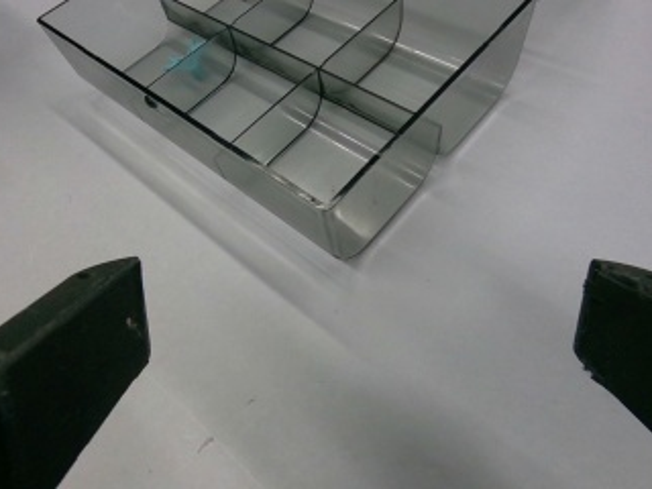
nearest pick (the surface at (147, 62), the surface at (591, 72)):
The surface at (591, 72).
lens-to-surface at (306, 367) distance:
15 cm.
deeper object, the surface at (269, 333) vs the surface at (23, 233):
The surface at (23, 233).
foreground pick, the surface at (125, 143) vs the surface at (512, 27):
The surface at (512, 27).
